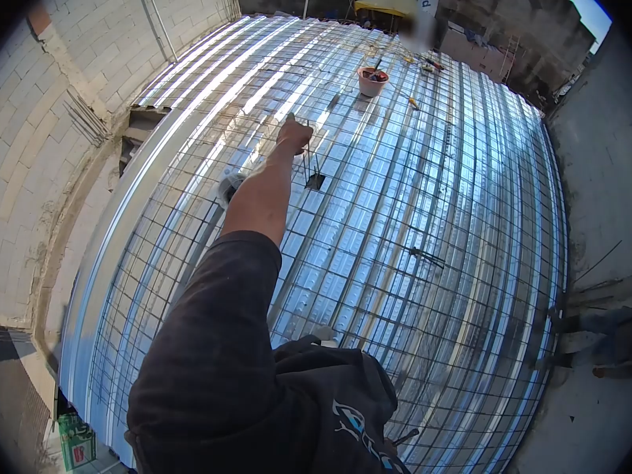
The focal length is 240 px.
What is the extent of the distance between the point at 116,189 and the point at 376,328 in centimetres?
237.5

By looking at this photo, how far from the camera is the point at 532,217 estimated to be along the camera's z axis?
1.452 metres

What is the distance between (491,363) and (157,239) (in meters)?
2.457

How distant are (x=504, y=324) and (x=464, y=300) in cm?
40.1

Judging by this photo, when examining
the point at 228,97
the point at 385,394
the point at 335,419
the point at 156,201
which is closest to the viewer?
the point at 335,419

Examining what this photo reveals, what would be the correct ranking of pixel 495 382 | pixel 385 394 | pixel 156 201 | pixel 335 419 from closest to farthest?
pixel 335 419
pixel 385 394
pixel 495 382
pixel 156 201

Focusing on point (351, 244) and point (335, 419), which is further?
point (351, 244)

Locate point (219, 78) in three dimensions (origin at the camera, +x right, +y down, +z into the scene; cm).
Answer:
(-99.7, -166.2, 197.9)

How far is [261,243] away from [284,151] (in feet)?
0.785

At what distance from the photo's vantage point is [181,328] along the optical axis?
14.4 cm

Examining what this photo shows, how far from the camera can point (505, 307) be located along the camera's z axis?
126.3 centimetres

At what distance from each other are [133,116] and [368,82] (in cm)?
255.6

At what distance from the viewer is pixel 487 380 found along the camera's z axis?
1109mm

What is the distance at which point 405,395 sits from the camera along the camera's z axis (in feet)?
3.686

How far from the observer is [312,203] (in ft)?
5.039

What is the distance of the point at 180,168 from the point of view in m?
1.628

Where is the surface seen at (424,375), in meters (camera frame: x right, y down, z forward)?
(0.639, 0.807, 1.153)

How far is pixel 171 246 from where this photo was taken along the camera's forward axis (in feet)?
4.741

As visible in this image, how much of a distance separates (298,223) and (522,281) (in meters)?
1.720

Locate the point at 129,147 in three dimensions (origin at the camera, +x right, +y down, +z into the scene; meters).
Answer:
(-2.203, -1.090, 2.093)

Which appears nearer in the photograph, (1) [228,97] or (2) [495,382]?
(2) [495,382]

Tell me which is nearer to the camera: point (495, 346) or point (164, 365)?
point (164, 365)

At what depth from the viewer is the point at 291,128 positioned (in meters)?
0.495
